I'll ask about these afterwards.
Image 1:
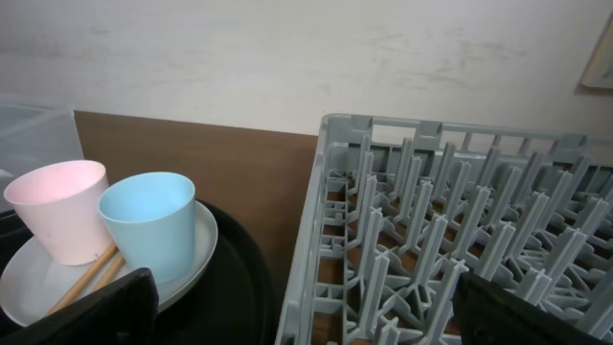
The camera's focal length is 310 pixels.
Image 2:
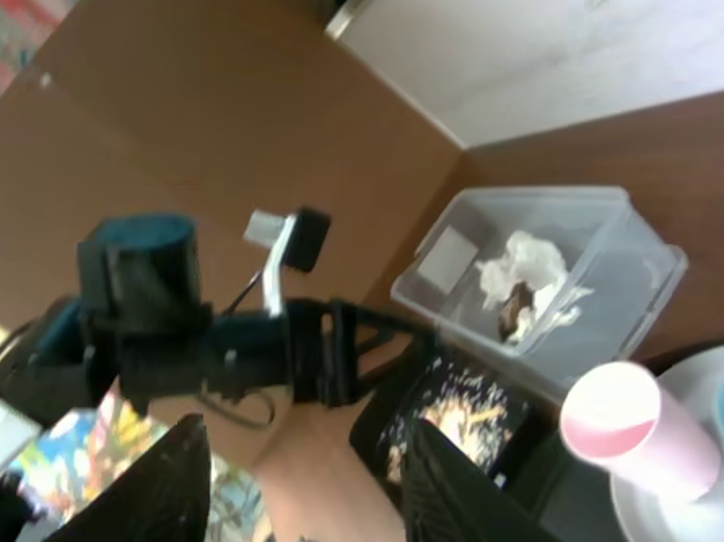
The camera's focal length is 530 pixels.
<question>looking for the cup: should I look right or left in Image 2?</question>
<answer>right</answer>
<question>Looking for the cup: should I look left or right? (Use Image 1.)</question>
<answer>left</answer>
